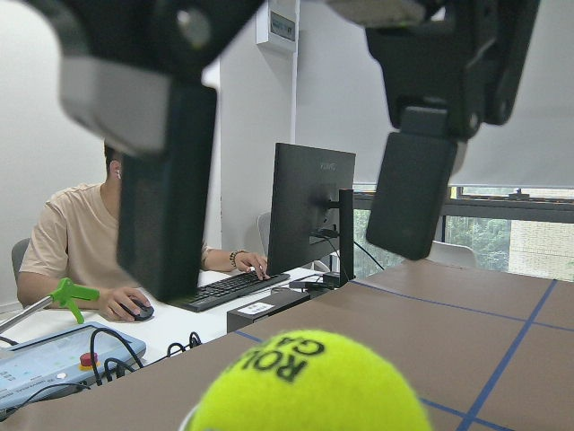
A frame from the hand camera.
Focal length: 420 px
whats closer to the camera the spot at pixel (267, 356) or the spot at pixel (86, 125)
The spot at pixel (86, 125).
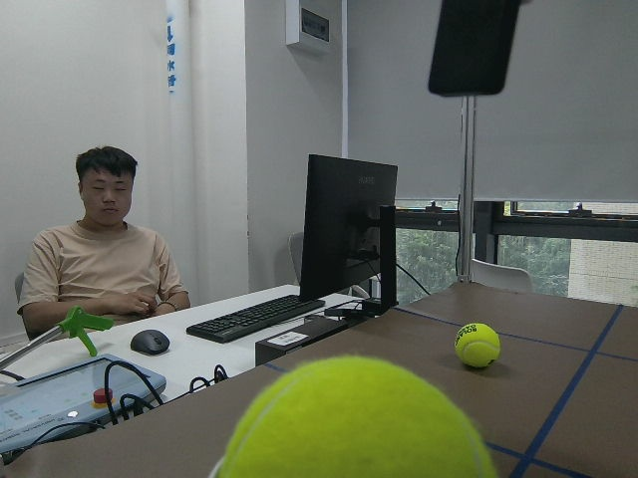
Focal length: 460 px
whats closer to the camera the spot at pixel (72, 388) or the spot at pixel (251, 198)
The spot at pixel (72, 388).
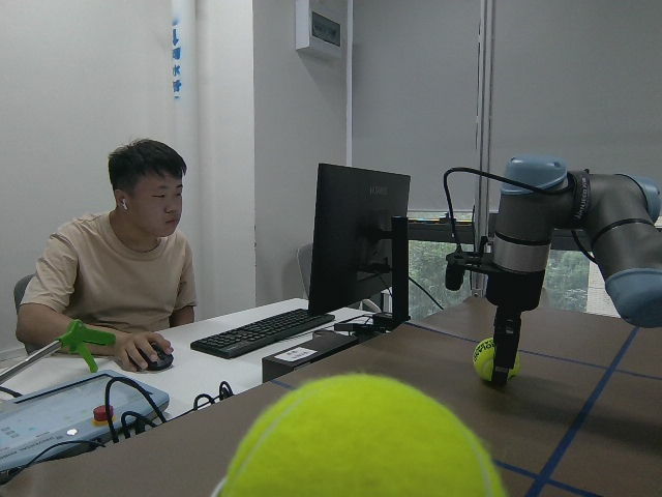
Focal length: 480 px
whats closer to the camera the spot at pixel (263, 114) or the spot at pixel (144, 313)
The spot at pixel (144, 313).
